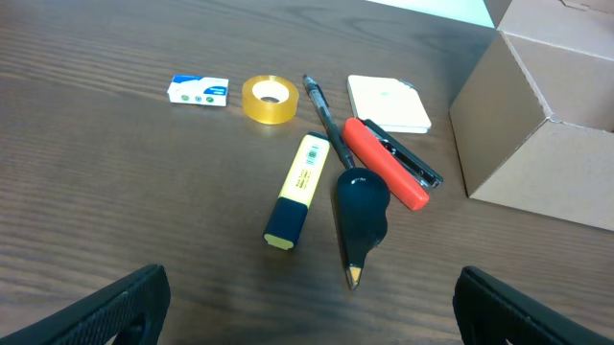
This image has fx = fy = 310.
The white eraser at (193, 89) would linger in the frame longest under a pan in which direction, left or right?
left
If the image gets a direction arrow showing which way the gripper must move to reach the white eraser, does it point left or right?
left
